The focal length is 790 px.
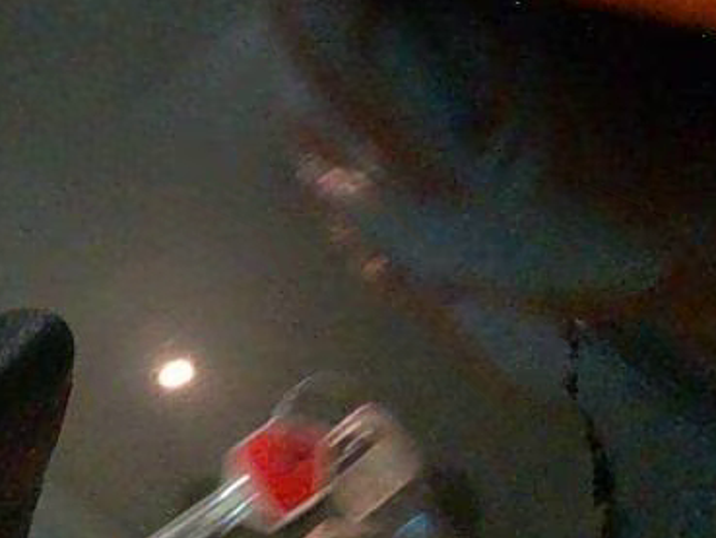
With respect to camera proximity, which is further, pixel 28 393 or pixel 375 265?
pixel 375 265

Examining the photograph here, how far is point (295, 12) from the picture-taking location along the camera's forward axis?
20.9cm

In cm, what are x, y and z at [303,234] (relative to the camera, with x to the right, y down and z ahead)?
(-1.3, -0.8, 18.7)

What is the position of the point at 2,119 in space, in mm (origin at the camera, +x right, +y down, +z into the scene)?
(-94, -40, 198)

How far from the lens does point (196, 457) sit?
0.544 feet

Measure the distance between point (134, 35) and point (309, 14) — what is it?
4.7cm

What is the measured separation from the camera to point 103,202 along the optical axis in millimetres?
189

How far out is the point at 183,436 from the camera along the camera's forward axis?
167mm

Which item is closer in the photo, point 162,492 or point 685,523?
point 685,523

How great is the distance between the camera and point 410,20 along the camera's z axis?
210mm

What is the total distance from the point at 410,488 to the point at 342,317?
0.040 meters

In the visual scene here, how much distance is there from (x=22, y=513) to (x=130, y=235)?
4.49 inches

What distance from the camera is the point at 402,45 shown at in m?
0.207

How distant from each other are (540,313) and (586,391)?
8.4cm

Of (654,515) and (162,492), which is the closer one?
(654,515)

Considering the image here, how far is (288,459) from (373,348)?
31 mm

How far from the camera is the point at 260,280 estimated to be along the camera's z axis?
18.2 centimetres

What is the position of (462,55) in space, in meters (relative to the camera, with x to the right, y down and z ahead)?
(0.026, -0.055, 0.206)

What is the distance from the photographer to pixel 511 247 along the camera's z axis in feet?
0.614

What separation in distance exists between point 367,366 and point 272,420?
0.94 inches

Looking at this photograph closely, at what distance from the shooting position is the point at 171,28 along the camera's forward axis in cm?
20.7
